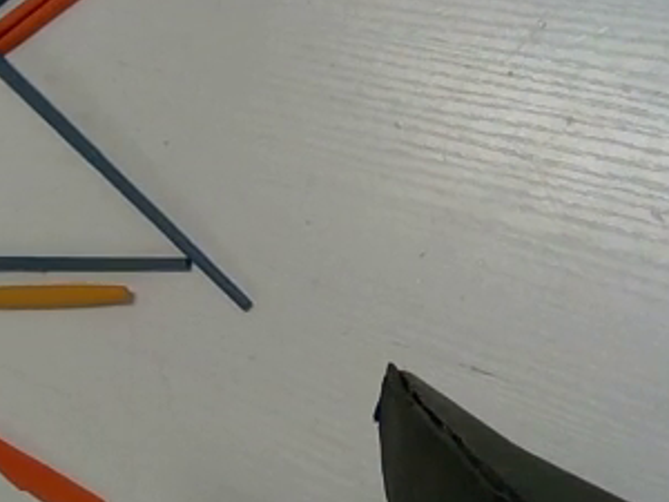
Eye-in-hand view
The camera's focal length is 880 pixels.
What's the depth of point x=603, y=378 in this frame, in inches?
It's roughly 10.5 in from the lens.

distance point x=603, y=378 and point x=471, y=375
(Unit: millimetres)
I'd say 38 mm.

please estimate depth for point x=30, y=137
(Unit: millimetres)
Close to 343 mm.

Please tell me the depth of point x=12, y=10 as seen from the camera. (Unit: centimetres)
Looks like 34.7 cm.

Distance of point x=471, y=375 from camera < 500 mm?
Yes.

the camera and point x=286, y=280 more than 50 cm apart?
No.

